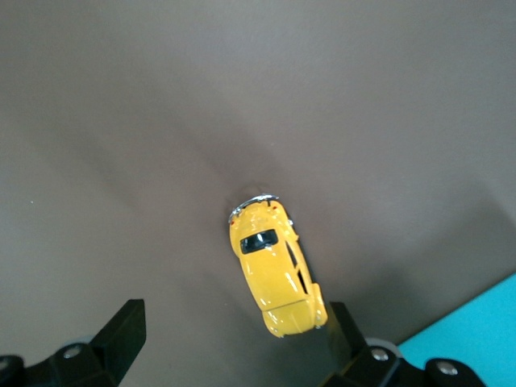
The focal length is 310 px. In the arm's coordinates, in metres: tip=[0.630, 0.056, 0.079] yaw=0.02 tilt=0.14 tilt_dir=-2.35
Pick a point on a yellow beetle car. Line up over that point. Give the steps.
Yellow beetle car: pixel (273, 268)
Spot straight below the gripper: (251, 265)
Error right in the image ~ 0.016 m
Error up in the image ~ -0.001 m
Image right, in the arm's axes = (cos(yaw), sin(yaw)) = (cos(0.02), sin(0.02)) = (1.000, 0.020)
Image up, in the arm's axes = (-sin(yaw), cos(yaw)) = (-0.020, 1.000)
Move = error right * image right + error up * image up = 0.016 * (1.000, 0.020) + (-0.001) * (-0.020, 1.000) = (0.016, -0.001) m
New position = tip + move = (0.630, 0.056) + (0.016, -0.001) = (0.646, 0.055) m
Distance to move = sqrt(0.016**2 + (-0.001)**2) = 0.016 m
Lined up to begin with (within 0.02 m)? 0.016 < 0.02, so yes
